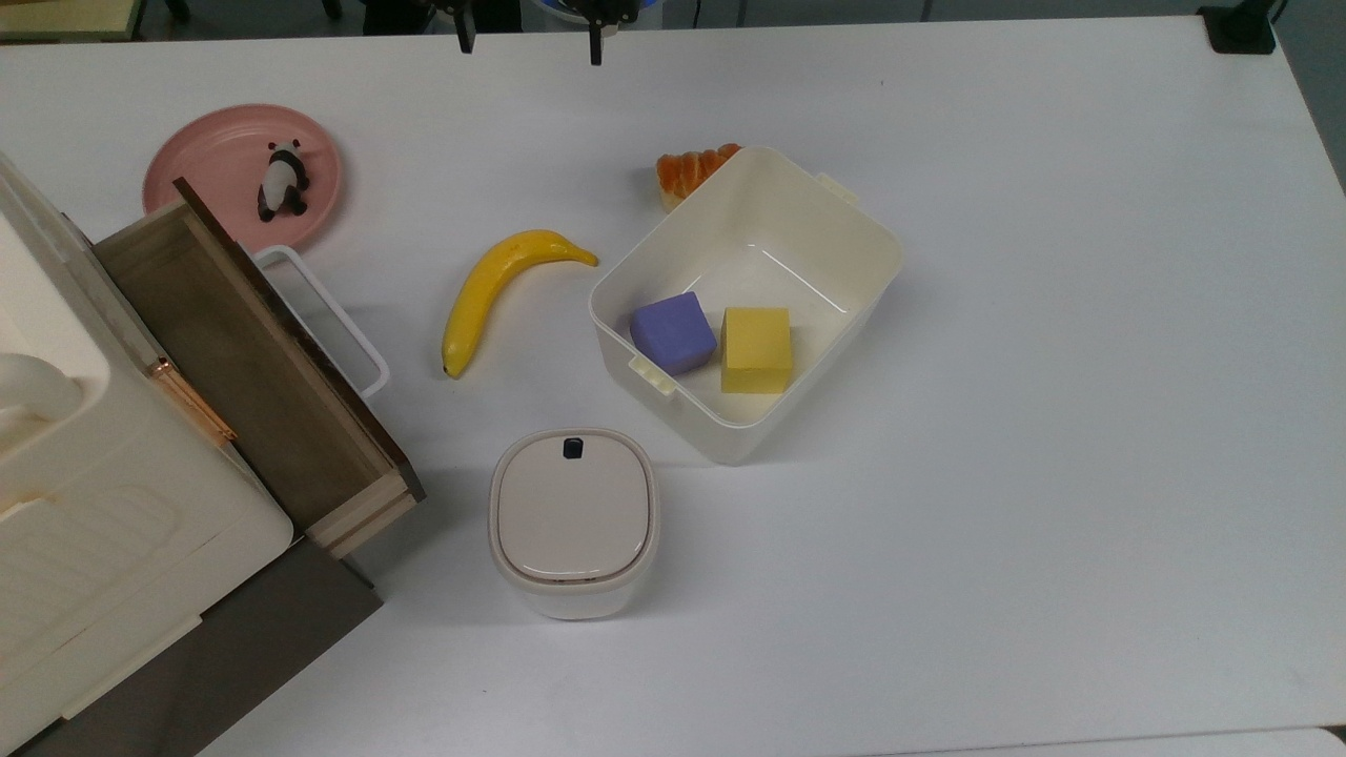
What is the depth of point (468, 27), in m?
0.657
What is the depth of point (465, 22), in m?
0.646
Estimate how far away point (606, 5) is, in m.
0.628
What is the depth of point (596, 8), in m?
0.623
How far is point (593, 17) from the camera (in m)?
0.628
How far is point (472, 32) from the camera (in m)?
0.672
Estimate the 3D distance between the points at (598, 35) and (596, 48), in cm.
1.0
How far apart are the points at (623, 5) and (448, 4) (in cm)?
11.8
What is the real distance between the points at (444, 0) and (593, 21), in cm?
10.0
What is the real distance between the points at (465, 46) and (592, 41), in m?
0.093
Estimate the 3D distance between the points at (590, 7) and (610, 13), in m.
0.015
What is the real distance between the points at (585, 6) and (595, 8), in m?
0.007
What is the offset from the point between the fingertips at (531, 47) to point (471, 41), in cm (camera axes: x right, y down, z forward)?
-4.2, -0.3, -0.5
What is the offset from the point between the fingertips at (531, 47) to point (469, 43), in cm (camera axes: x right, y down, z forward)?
-4.3, 0.0, -0.9
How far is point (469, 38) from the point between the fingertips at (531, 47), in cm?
4.4
